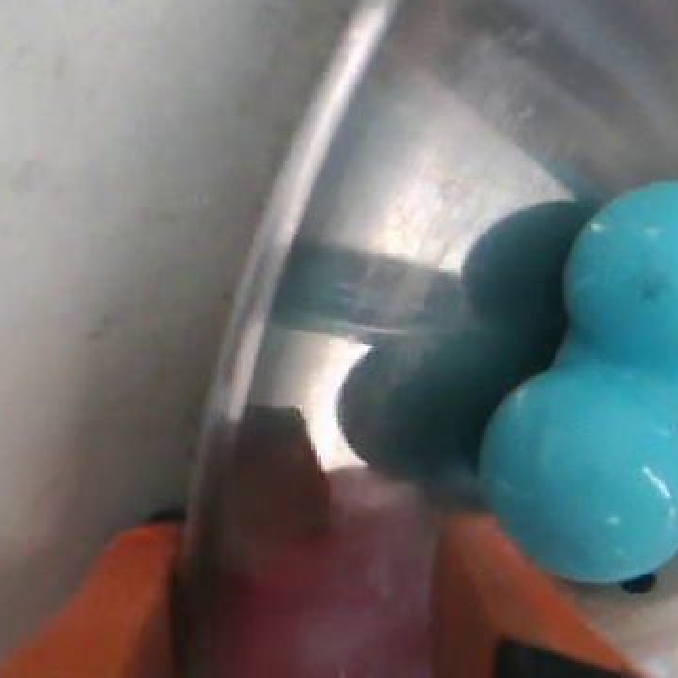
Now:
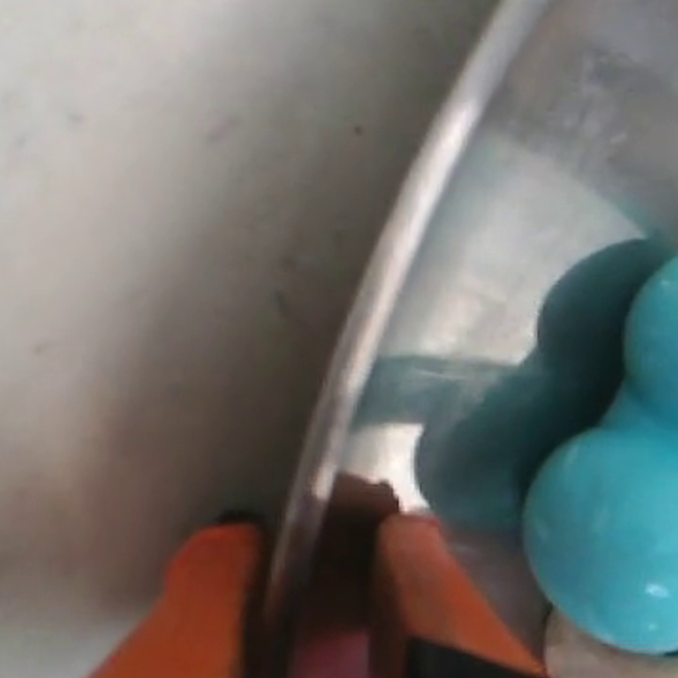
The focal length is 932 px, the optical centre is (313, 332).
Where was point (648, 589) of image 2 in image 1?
moved
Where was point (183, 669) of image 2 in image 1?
on the gripper
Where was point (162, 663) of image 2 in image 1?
on the gripper
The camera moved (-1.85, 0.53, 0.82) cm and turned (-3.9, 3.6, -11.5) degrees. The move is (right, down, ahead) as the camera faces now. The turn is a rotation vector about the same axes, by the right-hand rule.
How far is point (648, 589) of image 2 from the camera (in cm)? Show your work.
Match in image 1: it moved, so can't triangulate
Estimated depth ≈ 10.7 cm
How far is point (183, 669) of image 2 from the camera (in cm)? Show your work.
Match in image 1: it moves with the camera, so can't triangulate
Estimated depth ≈ 8.0 cm
